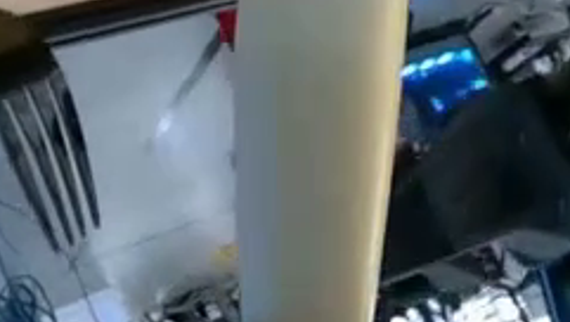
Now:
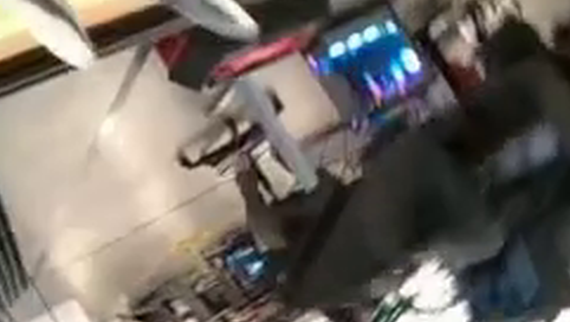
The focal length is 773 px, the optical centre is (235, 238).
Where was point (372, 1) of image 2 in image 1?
[451, 26]
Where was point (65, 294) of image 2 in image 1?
[103, 283]
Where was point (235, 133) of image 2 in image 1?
hidden
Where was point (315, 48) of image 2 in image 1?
hidden
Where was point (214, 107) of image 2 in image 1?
hidden
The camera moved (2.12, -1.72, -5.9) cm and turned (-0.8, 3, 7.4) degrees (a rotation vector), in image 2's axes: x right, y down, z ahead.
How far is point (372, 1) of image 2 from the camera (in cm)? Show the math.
Match in image 1: (451, 26)
Lens distortion: small
Without the rotation = (451, 26) rotated by (0.8, -3, -7.4) degrees = (379, -6)
Disparity in x = 379 - 372 = 7 px, too small to triangulate
Depth ~ 371.5 cm
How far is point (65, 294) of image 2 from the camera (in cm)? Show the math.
Match in image 1: (103, 283)
Lens distortion: small
Without the rotation = (103, 283) rotated by (0.8, -3, -7.4) degrees = (67, 292)
Disparity in x = 67 - 65 = 2 px, too small to triangulate
Depth ~ 437.5 cm
